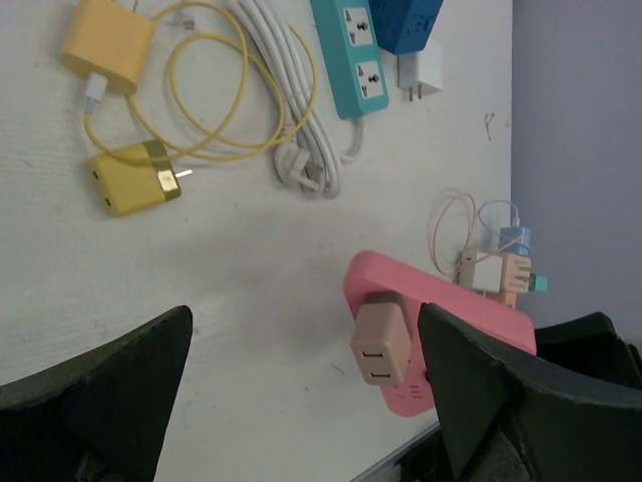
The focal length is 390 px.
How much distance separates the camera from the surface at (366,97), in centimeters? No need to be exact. 38 cm
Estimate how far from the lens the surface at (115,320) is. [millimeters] 266 mm
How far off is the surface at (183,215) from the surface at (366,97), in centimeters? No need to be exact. 21 cm
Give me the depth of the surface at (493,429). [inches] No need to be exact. 3 in
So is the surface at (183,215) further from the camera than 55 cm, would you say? nope
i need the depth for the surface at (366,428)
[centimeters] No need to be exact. 45 cm
